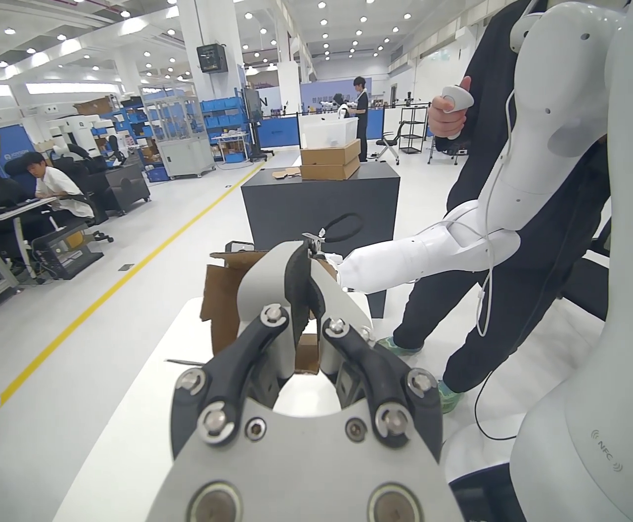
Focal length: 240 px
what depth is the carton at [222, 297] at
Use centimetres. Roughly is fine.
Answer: Approximately 17 cm
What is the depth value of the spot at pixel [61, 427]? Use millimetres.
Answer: Approximately 1051 mm
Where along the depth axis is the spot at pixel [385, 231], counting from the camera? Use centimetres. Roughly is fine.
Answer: Approximately 114 cm
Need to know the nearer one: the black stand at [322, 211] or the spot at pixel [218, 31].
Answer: The black stand at [322, 211]
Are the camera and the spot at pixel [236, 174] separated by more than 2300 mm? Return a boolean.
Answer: True
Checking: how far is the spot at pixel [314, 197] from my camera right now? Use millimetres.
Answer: Approximately 1093 mm
